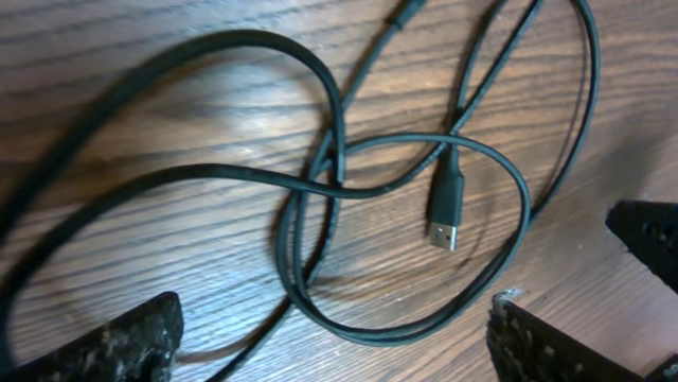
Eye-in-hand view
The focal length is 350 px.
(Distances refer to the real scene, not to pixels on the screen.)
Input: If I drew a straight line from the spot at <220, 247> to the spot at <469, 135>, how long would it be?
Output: About 5.1 inches.
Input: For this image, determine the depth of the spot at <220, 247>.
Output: About 5.4 inches.
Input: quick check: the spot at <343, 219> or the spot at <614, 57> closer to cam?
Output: The spot at <343, 219>.
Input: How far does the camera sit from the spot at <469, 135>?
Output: About 6.9 inches.
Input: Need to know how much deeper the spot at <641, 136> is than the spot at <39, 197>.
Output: About 5.4 inches.
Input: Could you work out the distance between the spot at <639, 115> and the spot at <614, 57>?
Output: About 2.2 inches.
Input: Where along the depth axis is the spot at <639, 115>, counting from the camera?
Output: About 9.2 inches.
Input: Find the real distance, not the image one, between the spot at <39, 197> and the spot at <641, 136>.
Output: About 13.4 inches.
